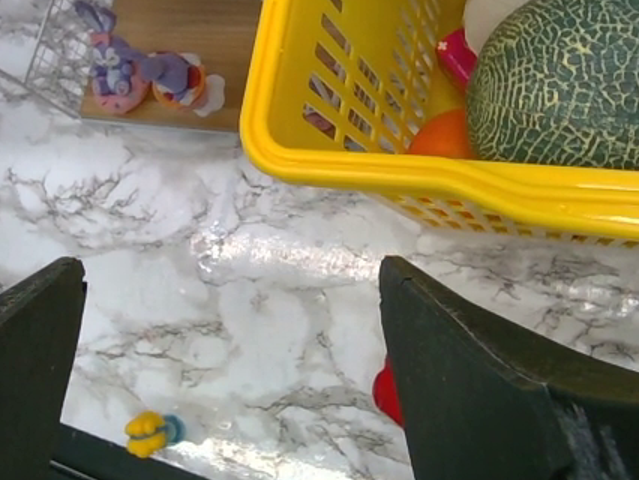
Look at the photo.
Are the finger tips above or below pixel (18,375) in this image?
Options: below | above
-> above
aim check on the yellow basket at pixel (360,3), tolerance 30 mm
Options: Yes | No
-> No
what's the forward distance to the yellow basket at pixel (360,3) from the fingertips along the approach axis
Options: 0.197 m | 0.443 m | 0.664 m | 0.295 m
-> 0.197 m
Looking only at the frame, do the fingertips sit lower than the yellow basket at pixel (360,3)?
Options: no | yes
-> yes
